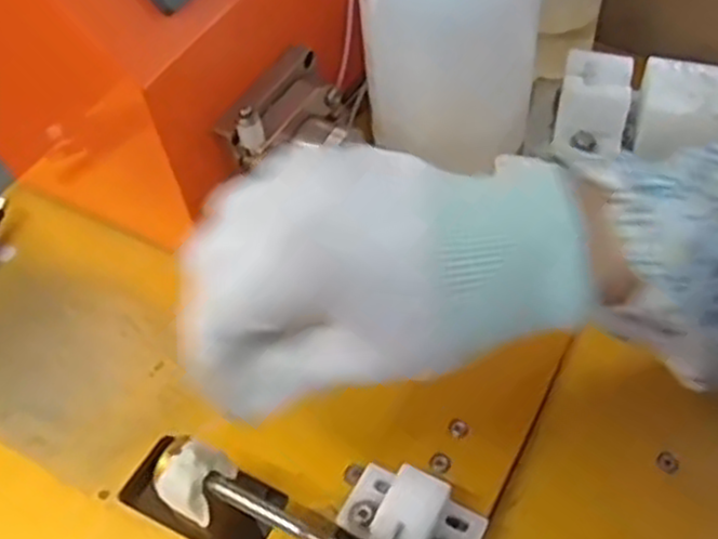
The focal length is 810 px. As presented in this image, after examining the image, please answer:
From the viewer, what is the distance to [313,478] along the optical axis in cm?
32.9

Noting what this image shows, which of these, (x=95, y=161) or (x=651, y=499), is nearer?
(x=651, y=499)

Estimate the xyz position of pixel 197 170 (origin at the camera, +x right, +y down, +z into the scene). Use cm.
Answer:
(-6.4, -4.1, 34.2)

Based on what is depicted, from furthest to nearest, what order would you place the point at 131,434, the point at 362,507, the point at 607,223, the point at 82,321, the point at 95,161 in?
the point at 95,161
the point at 82,321
the point at 131,434
the point at 362,507
the point at 607,223

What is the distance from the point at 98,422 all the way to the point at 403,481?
0.134 meters

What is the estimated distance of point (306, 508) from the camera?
0.321 meters

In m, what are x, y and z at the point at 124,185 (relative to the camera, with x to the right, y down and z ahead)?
(-0.113, -0.042, 0.423)

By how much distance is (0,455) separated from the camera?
13.58 inches

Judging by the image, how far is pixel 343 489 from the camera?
324mm

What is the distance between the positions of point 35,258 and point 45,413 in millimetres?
85

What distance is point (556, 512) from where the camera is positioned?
0.311 m

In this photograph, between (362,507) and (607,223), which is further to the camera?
(362,507)

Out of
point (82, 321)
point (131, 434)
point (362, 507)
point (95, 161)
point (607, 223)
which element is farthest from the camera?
point (95, 161)

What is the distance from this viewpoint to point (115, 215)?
41.4 centimetres

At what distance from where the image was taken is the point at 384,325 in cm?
23.8

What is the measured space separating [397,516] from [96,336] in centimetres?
16.5

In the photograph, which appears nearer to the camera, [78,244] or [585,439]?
[585,439]

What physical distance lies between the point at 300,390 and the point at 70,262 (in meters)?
0.185

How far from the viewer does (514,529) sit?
0.308 metres

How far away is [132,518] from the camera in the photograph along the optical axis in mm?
326

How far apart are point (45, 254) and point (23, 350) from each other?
0.051 metres

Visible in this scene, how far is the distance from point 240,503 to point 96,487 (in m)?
0.073

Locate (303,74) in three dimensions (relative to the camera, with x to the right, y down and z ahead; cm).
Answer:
(-2.4, -8.9, 37.3)
